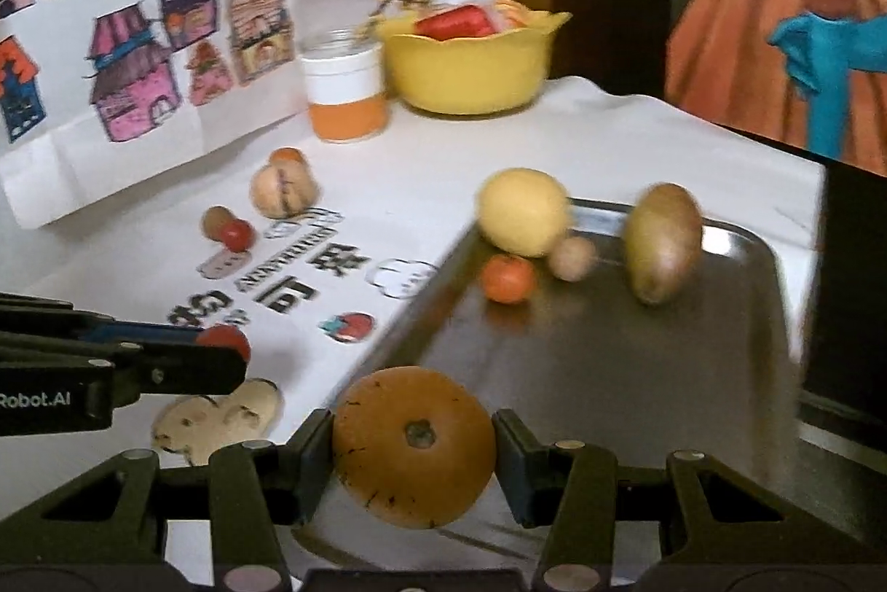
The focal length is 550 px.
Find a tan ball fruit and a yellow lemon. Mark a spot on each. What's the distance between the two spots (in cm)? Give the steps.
Tan ball fruit: at (573, 257), depth: about 30.6 cm
Yellow lemon: at (522, 212), depth: about 31.7 cm
Offset across the image: about 3.9 cm
Depth offset = 31.7 - 30.6 = 1.1 cm
Total distance = sqrt(offset across the image^2 + depth offset^2) = sqrt(3.9^2 + 1.1^2) = 4.1 cm
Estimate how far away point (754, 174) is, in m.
0.42
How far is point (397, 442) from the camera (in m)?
0.12
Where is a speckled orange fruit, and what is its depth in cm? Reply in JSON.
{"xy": [413, 445], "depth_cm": 12.3}
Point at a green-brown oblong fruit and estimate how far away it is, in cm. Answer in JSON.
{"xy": [663, 241], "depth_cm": 27.8}
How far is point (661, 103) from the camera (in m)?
0.57
